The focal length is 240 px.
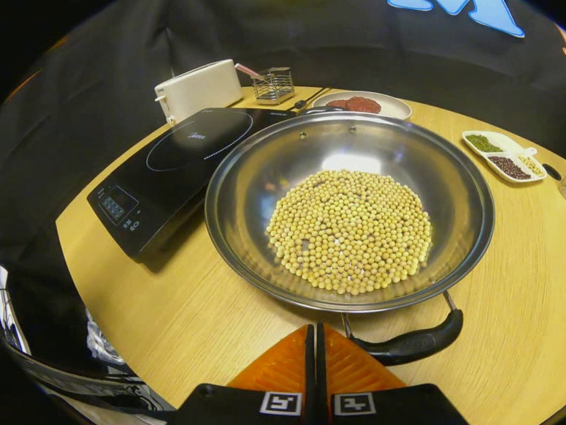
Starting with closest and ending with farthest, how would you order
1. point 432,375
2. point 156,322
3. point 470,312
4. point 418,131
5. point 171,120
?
point 432,375 → point 470,312 → point 156,322 → point 418,131 → point 171,120

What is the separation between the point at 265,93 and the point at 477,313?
63.6cm

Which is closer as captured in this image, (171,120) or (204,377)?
(204,377)

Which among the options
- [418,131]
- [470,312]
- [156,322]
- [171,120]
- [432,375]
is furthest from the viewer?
[171,120]

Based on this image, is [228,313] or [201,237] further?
[201,237]

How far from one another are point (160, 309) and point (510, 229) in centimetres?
43.0

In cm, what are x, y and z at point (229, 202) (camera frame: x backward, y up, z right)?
(-22.4, 1.2, -5.2)

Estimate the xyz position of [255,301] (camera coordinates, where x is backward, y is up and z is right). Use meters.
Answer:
(-0.200, -0.091, -0.027)

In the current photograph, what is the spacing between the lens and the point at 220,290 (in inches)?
8.40

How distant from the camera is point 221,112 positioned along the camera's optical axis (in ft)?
1.427

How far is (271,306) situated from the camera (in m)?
0.195

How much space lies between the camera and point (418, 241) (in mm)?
198

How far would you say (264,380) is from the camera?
77 millimetres

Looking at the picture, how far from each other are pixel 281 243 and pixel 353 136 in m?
0.177

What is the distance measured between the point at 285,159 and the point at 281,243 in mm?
118

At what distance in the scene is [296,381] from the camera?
2.96 inches

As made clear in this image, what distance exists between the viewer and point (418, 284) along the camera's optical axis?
0.156 metres

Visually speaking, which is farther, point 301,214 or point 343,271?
point 301,214

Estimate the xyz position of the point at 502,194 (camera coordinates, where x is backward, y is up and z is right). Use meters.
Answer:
(-0.231, 0.039, 0.318)

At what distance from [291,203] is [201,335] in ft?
0.596

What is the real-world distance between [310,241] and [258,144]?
5.50 inches

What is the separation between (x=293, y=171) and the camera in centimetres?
28.3

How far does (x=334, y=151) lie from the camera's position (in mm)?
286
